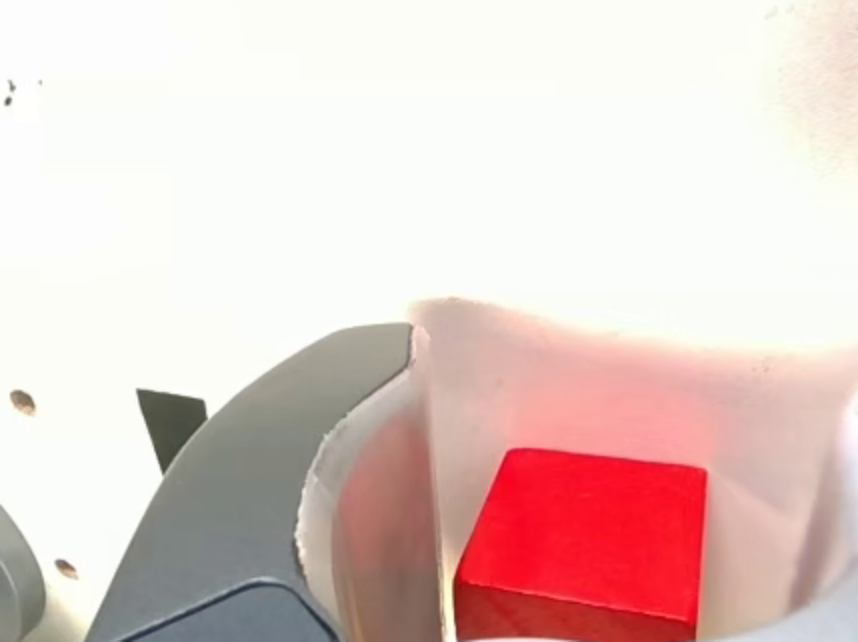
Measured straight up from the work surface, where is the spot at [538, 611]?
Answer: 43 mm
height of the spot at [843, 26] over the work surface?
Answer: 0 mm
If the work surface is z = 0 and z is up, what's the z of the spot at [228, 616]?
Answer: 90 mm
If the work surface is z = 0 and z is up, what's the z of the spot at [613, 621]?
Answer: 43 mm
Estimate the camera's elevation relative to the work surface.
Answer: 129 mm
